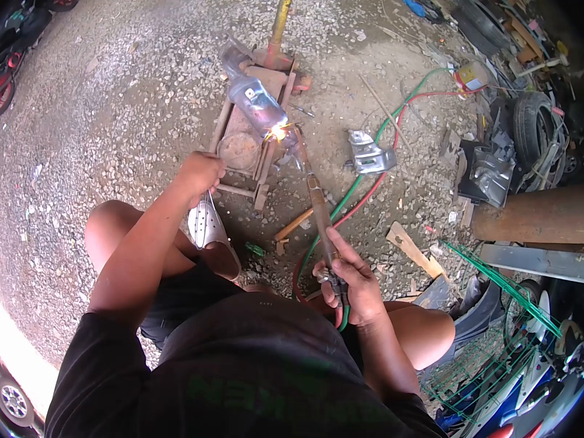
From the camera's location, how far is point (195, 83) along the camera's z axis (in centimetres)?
76.5

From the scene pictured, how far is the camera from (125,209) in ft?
1.091

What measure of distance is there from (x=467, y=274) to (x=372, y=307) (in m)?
0.995

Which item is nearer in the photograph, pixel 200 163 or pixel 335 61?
pixel 200 163

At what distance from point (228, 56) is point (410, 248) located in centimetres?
96.5

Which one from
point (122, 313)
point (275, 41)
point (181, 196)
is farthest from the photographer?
point (275, 41)

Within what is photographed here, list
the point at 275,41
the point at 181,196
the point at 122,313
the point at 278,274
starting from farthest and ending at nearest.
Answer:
the point at 278,274 → the point at 275,41 → the point at 181,196 → the point at 122,313

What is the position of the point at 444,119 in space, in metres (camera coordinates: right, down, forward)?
(0.837, -0.539, 0.928)

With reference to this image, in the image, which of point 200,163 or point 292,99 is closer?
point 200,163

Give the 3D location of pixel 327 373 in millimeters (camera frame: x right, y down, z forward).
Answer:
(51, 208, 249)

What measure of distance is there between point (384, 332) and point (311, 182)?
316mm

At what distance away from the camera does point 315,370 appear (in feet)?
0.807

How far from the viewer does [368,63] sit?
872 mm

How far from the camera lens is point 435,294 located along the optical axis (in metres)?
0.861

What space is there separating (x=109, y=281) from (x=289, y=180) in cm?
67.2

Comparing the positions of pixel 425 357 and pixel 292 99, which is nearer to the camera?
pixel 425 357

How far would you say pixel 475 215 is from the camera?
839 millimetres

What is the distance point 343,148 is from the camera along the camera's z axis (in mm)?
842

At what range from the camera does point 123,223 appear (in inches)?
11.75

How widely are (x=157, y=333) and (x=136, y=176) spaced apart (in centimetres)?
66.4

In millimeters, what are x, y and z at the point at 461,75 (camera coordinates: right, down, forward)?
(1107, -924, 900)

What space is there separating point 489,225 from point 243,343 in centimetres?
117.1

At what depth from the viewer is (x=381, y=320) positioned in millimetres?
338
